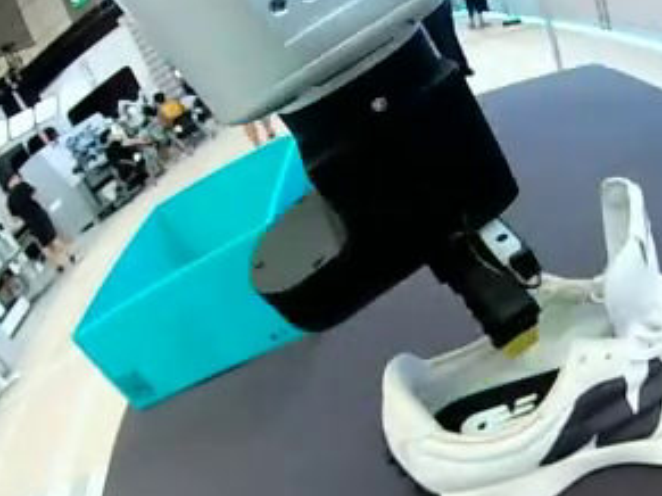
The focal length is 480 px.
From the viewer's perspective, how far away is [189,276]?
1.600 feet

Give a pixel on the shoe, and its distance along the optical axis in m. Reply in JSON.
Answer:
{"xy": [581, 401], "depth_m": 0.218}

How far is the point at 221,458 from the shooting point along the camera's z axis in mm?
438

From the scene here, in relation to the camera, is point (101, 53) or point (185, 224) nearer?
point (185, 224)

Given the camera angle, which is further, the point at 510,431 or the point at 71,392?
the point at 71,392

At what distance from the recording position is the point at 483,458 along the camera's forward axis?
0.23 meters

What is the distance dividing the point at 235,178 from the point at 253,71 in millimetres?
710

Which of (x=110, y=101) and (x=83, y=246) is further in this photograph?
(x=110, y=101)

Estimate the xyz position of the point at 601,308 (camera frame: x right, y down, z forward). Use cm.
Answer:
(16.3, 3.3, 25.8)

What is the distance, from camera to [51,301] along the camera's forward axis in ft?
16.50

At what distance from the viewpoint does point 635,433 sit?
0.22 metres

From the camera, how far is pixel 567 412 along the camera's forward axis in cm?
21.8

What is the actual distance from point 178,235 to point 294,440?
56.1 cm

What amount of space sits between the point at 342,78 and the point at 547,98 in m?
0.85

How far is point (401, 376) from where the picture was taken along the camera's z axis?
0.26m

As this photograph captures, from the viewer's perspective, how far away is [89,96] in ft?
21.67

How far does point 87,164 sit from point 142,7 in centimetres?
761.2

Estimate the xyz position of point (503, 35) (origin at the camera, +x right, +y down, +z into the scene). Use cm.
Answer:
(200.9, -286.8, 558.1)
